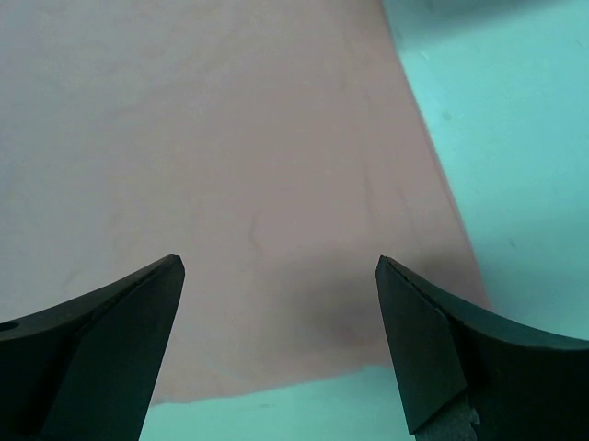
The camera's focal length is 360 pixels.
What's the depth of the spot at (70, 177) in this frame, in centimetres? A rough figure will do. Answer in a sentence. The depth of the spot at (70, 177) is 30 cm.
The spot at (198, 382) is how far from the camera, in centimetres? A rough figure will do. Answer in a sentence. From the viewpoint of this photo, the spot at (198, 382) is 27 cm away.
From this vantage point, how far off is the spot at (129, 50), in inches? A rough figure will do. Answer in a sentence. The distance from the camera to the spot at (129, 50) is 11 in.
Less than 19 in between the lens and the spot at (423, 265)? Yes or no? Yes.
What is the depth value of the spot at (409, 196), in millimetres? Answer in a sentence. From the viewpoint of this photo, the spot at (409, 196) is 223 mm away.
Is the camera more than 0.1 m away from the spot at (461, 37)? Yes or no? Yes.
